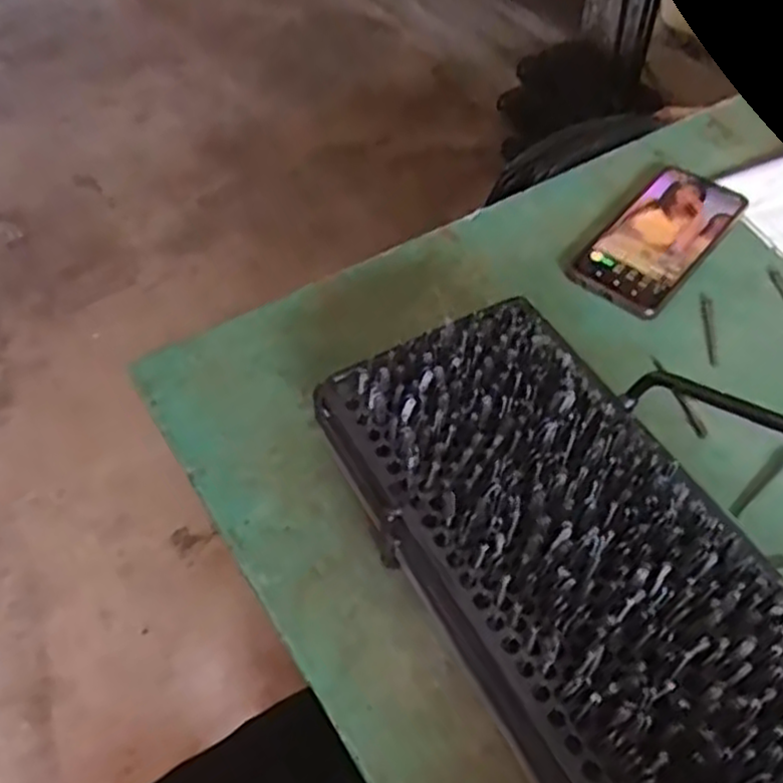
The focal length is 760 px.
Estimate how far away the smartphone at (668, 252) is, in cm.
59.6
